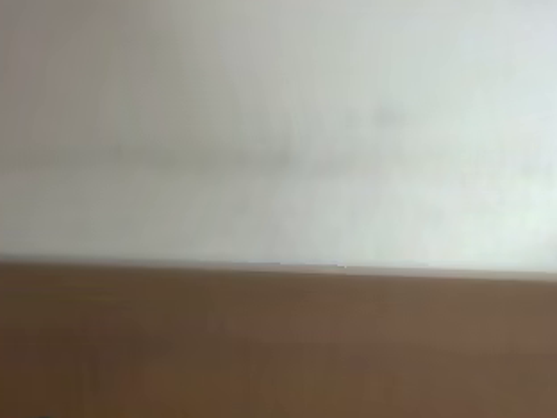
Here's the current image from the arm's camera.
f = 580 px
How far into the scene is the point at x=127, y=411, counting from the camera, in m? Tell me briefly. The point at x=127, y=411 is at a depth of 0.443 m.
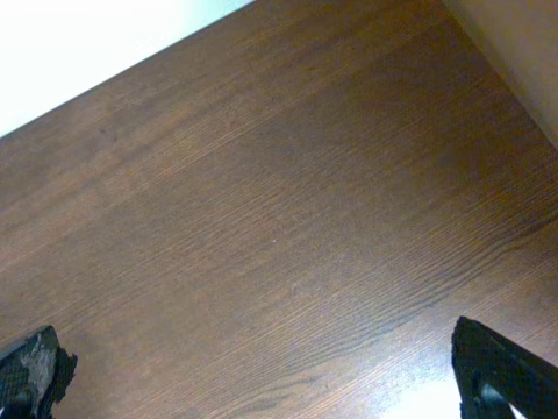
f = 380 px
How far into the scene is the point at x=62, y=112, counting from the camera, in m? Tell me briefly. The point at x=62, y=112 is at a depth of 0.433 m.
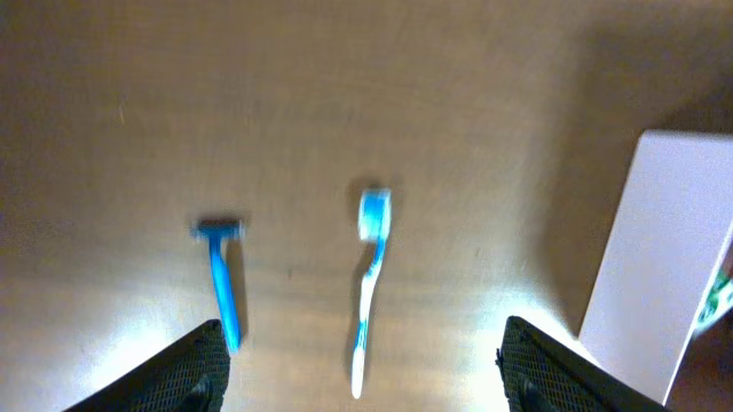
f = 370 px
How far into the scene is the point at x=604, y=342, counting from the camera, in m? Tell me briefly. The point at x=604, y=342 is at a depth of 0.298 m.
